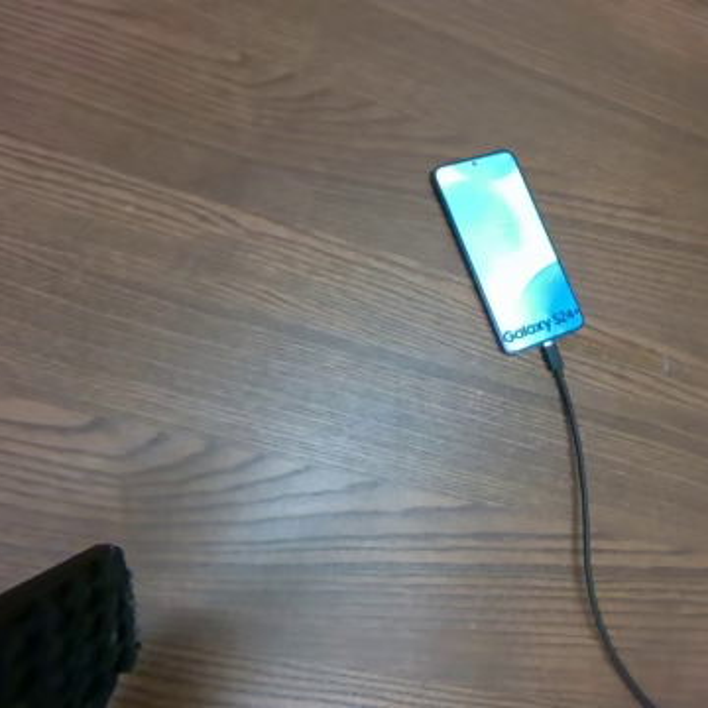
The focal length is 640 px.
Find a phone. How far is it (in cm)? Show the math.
Pixel: (482, 185)
Edge pixels: (470, 158), (547, 341)
Apparent span = sqrt((547 - 470)**2 + (341 - 158)**2) = 199 px
Actual span ~ 15.7 cm
Distance = focal length * actual span / apparent span = 640 * 15.7 / 199 = 50.5 cm
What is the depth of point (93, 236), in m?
0.41
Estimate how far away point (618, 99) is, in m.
0.58
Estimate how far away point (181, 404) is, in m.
0.41
